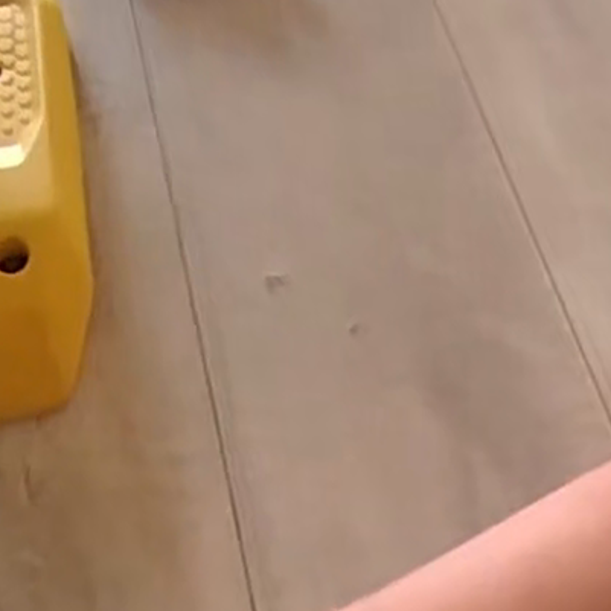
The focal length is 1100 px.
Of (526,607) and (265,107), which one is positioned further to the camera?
(265,107)

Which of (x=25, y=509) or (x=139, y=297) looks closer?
(x=25, y=509)

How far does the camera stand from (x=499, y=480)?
554 millimetres

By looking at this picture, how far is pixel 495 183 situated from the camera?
66.1cm

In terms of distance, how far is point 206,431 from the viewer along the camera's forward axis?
561mm

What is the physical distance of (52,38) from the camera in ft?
2.163

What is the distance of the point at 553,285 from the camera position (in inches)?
24.78

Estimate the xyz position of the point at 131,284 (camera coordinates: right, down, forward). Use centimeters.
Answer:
(-9.6, -1.2, 61.0)

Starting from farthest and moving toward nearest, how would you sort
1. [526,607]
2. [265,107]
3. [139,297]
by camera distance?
[265,107] → [139,297] → [526,607]

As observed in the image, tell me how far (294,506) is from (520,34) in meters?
0.369

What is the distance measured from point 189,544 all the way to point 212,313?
5.30 inches

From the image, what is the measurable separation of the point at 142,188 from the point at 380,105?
6.24 inches

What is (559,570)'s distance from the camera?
298 millimetres

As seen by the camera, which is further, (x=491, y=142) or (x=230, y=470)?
(x=491, y=142)

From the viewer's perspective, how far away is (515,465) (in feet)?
1.833

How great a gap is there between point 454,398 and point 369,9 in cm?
28.5

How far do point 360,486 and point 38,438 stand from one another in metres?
0.163

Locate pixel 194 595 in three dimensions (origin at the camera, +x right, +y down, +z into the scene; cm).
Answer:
(-5.2, 13.7, 52.2)

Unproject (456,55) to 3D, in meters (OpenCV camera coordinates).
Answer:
(0.098, -0.162, 0.710)

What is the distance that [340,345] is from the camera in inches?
23.68

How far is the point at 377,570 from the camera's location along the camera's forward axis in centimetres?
53.5

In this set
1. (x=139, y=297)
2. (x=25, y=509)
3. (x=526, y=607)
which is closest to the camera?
(x=526, y=607)

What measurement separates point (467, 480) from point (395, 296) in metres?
0.118
